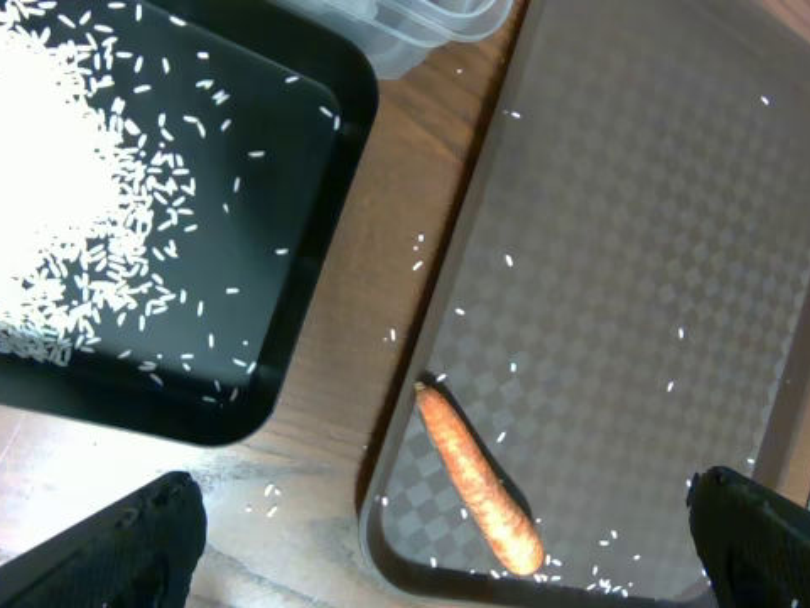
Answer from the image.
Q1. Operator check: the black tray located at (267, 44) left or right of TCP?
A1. left

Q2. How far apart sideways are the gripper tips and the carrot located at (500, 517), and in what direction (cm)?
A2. right by 3.2

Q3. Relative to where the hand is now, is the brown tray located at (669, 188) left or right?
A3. right

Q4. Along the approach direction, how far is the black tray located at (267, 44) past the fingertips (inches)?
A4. 8.3

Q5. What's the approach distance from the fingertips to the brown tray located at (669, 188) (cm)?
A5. 27.9

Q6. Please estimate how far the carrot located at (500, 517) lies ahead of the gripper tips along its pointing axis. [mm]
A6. 147

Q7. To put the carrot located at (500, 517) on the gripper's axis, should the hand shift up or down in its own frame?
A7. down

